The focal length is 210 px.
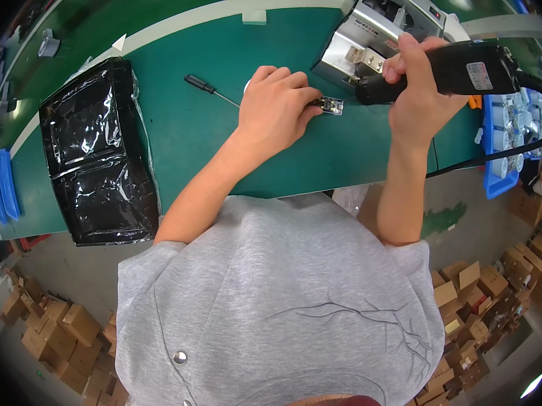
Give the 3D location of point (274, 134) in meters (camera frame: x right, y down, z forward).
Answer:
(0.004, -0.080, 0.237)

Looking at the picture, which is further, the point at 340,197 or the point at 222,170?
the point at 340,197

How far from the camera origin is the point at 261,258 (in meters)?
0.227

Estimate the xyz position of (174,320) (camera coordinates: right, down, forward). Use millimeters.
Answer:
(-102, 123, 176)

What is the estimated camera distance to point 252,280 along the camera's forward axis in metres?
0.204

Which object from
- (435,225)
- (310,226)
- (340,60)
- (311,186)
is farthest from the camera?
(435,225)

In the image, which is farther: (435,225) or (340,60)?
(435,225)

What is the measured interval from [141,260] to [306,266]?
0.826ft

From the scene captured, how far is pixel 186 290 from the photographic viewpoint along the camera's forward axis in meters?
0.210

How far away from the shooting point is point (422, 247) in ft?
0.853

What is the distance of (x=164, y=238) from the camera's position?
309mm

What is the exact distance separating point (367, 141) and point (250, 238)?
0.266 m

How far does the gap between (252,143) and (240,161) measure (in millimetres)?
28

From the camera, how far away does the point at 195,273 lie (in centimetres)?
23.1

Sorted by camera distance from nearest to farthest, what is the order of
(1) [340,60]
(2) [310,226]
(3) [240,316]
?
1. (3) [240,316]
2. (1) [340,60]
3. (2) [310,226]

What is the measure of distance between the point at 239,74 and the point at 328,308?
36.2cm

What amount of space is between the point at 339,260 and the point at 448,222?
1.753m

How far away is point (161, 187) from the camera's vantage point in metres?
0.367

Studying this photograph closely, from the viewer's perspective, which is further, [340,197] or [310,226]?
[340,197]

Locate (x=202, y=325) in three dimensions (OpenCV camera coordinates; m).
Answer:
(-0.067, 0.118, 0.168)

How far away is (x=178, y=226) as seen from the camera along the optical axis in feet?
0.981

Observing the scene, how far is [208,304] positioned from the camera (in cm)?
18.8

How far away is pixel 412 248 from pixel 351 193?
902 millimetres
